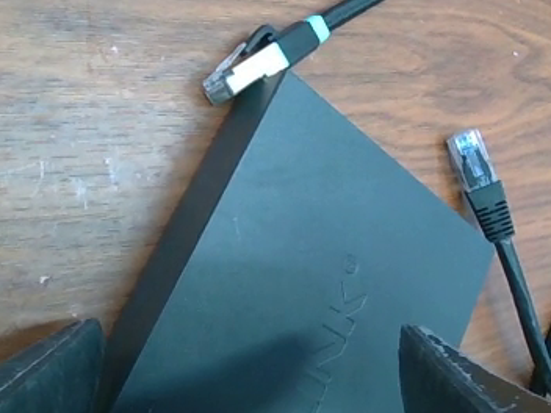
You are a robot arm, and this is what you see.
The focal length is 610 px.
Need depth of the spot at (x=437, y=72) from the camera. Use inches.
9.1 inches from the camera.
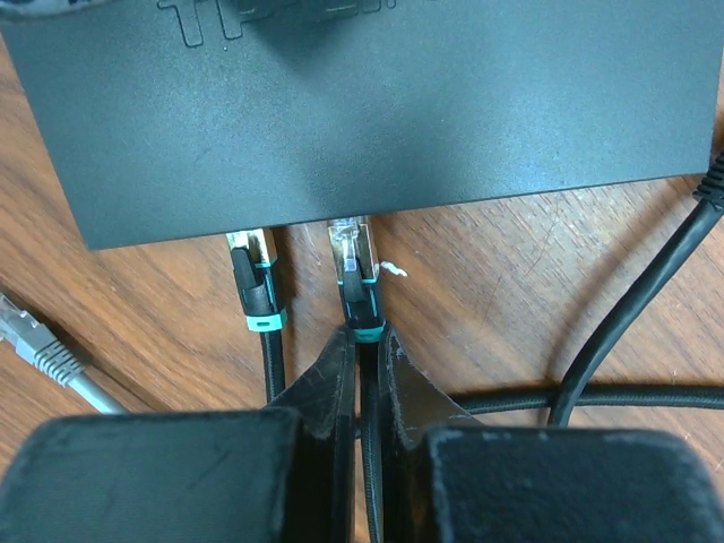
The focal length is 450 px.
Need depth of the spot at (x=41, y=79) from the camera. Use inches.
4.1 inches from the camera.
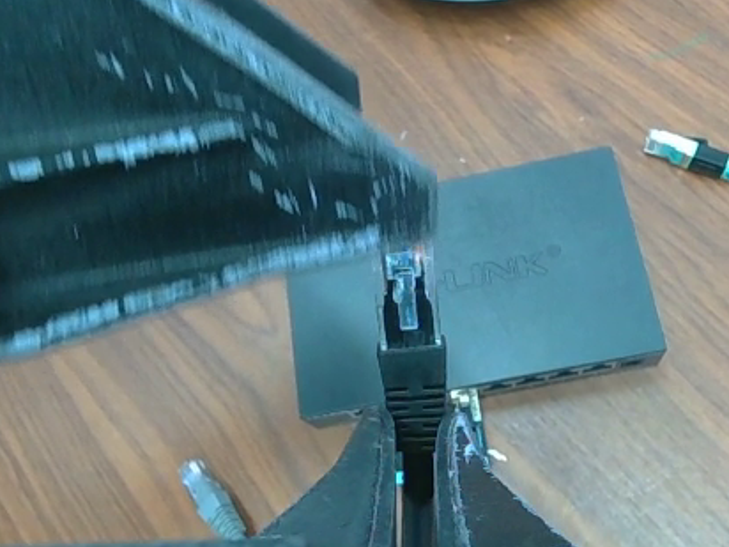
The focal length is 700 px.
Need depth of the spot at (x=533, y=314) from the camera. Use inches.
11.6 inches from the camera.
